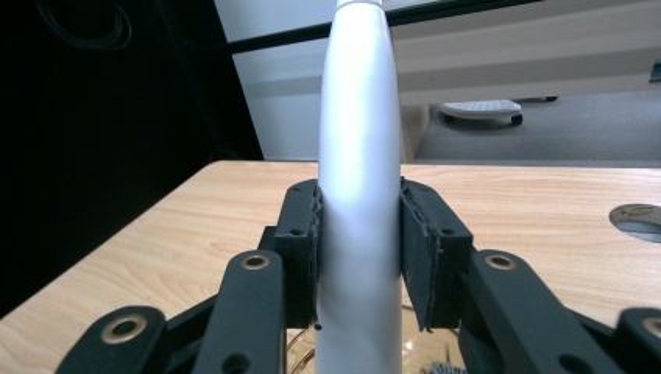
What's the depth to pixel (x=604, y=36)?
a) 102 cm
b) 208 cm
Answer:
a)
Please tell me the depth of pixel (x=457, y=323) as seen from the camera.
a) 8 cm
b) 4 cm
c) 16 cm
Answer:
a)
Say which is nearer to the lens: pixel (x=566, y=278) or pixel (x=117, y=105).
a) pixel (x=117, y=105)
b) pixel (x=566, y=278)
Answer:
b)
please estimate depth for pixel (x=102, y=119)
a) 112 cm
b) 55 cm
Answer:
a)
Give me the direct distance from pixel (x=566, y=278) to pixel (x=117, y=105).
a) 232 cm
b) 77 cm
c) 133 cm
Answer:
c)
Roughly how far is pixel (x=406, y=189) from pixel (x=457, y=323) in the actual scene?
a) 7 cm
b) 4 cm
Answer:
b)
